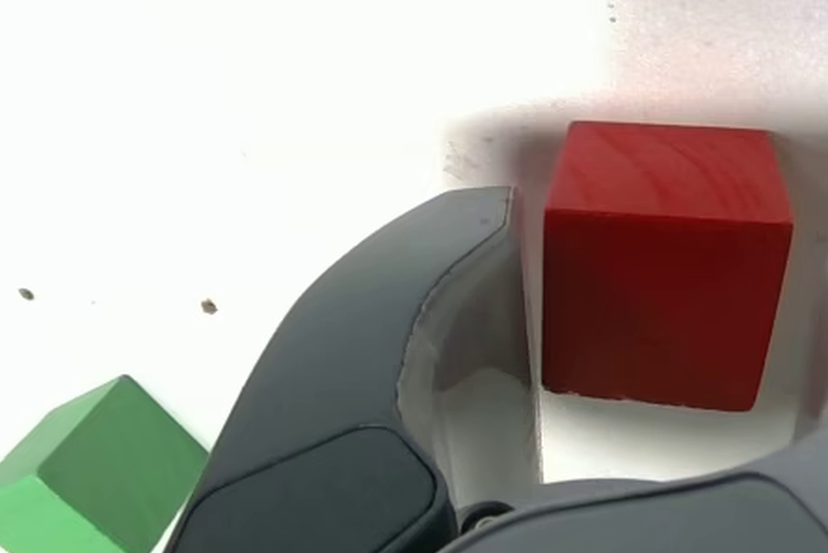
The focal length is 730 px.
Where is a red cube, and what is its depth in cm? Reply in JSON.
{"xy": [661, 291], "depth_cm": 12.1}
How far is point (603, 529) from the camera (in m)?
0.059
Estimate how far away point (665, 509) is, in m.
0.060
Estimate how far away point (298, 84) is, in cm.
15.8
